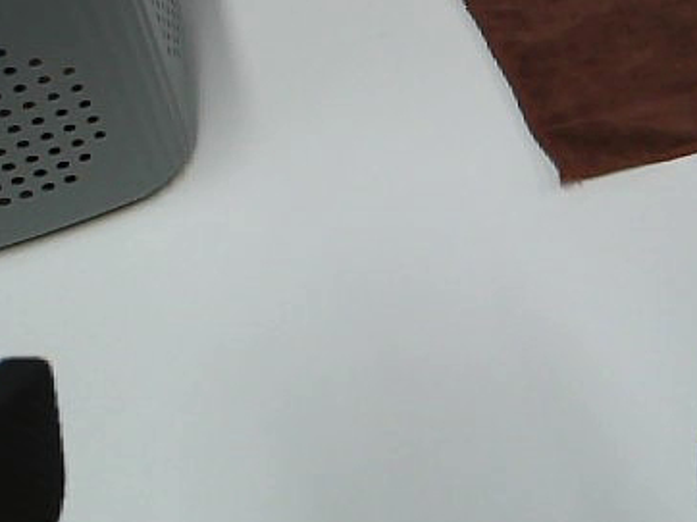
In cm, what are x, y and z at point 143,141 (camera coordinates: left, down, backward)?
(9.6, -5.6, -44.7)

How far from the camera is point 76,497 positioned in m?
0.396

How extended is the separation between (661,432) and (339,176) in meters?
0.193

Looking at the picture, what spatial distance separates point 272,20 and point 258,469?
272mm

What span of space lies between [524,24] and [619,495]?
266 mm

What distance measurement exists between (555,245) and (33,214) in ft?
0.803

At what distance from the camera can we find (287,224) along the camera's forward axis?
45.9 centimetres

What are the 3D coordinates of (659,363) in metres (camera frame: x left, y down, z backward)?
(-0.127, 0.042, -0.393)

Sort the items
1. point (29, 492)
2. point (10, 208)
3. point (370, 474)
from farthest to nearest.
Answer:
point (10, 208) → point (370, 474) → point (29, 492)

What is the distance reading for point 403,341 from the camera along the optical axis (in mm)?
415

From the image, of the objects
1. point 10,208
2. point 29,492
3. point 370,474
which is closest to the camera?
point 29,492

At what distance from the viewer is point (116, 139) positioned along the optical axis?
43.7 centimetres

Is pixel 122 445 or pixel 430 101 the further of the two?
pixel 430 101

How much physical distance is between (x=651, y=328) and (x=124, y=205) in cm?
25.8

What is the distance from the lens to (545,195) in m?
0.449

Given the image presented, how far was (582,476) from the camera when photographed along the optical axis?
14.61 inches

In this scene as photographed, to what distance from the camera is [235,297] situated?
439mm

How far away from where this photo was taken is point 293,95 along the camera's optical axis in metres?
0.510

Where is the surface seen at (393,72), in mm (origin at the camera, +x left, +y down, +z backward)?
(-25, -103, -509)

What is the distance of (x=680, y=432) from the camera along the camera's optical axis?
376 mm

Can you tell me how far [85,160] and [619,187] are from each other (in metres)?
0.249

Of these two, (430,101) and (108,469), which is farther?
(430,101)

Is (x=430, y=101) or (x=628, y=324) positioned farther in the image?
(x=430, y=101)
